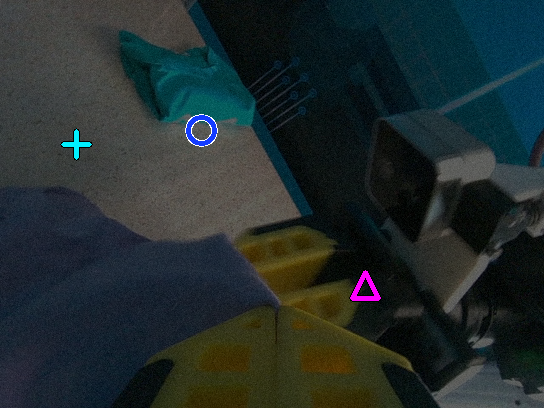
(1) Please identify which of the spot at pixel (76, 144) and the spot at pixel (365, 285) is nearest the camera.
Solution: The spot at pixel (365, 285)
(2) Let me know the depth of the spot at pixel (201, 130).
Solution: 23.0 inches
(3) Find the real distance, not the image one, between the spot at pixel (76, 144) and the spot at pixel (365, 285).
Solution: 15.9 inches
